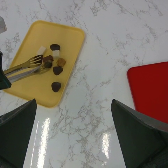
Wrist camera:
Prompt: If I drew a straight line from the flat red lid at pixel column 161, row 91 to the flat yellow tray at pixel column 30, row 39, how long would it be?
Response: 19.1 inches

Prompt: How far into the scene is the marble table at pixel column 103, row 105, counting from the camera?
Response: 16.7 inches

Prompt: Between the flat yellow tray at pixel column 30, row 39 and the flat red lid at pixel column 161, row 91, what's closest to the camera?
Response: the flat red lid

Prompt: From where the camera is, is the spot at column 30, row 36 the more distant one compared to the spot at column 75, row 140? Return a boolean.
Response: true

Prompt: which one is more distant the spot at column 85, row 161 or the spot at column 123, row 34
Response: the spot at column 123, row 34

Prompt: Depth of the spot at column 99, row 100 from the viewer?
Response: 16.9 inches

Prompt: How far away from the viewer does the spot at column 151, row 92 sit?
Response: 16.5 inches

